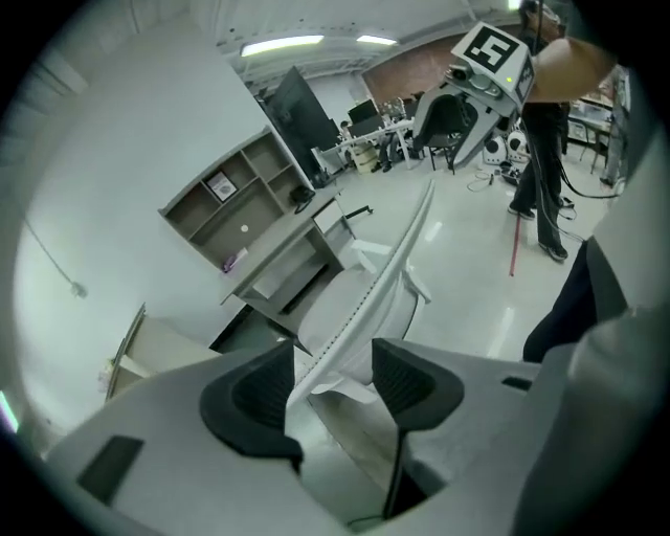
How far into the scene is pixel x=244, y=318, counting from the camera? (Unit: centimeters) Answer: 128.7 cm
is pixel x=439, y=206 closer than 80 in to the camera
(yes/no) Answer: Yes
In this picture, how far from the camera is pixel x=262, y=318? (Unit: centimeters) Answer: 117.8 cm
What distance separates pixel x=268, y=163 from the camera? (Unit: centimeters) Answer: 100.1 cm
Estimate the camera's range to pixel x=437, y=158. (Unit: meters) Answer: 2.189 m
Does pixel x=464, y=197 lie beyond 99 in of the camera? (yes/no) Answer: No
